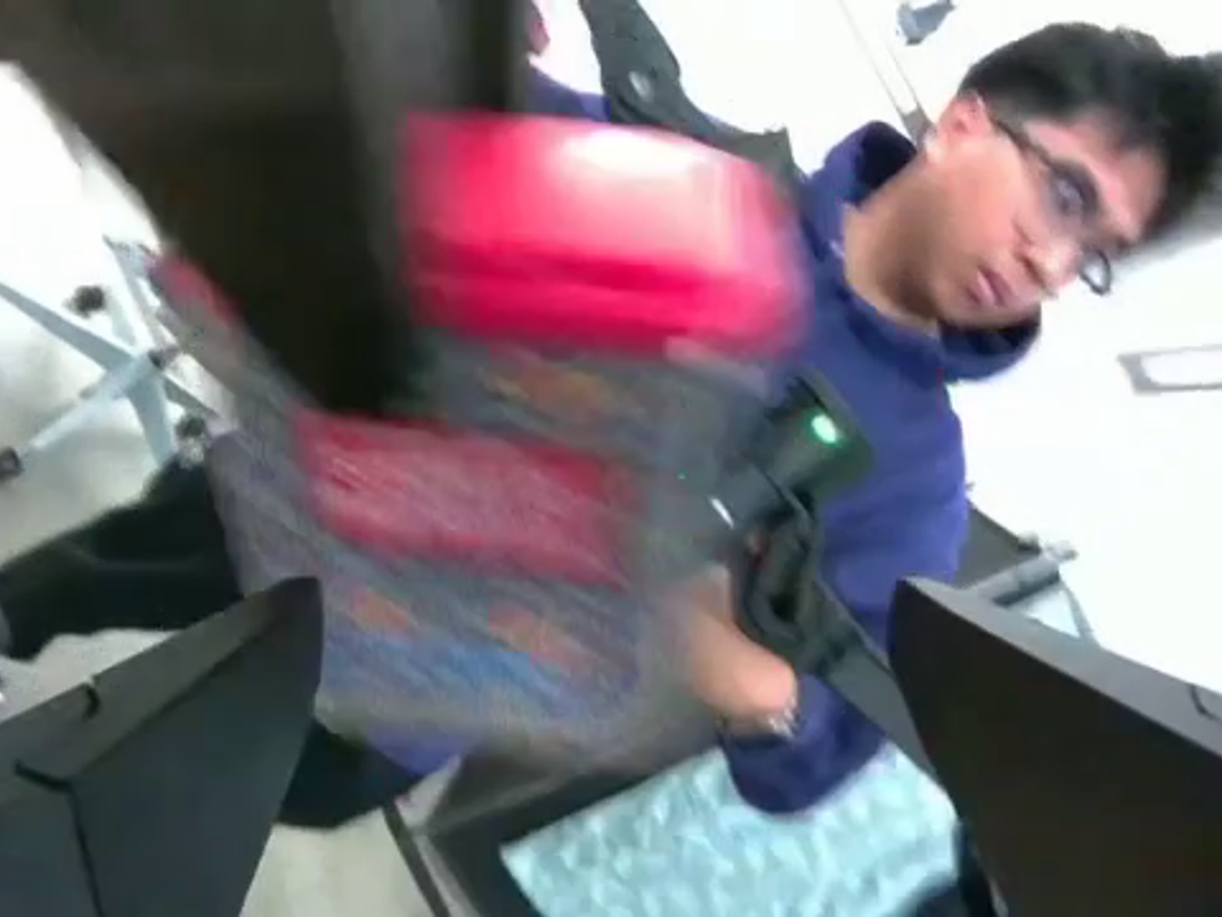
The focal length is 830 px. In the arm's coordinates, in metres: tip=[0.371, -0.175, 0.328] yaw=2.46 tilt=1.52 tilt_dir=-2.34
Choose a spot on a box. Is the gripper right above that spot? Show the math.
Box: pixel (477, 510)
Where the gripper would land: (601, 615)
Error right in the picture: about -0.023 m
Error up in the picture: about -0.002 m
Picture right, in the arm's axes = (cos(yaw), sin(yaw)) = (cos(2.46), sin(2.46)) = (-0.777, 0.630)
Picture up, in the arm's axes = (-sin(yaw), cos(yaw)) = (-0.630, -0.777)
Move = error right * picture right + error up * picture up = -0.023 * (-0.777, 0.630) + (-0.002) * (-0.630, -0.777) = (0.019, -0.013) m
Goal = tip + move = (0.371, -0.175) + (0.019, -0.013) = (0.390, -0.188) m
Length of the move = sqrt(0.019^2 + (-0.013)^2) = 0.023 m
Lined up (within 0.02 m)? 0.023 >= 0.02, so no
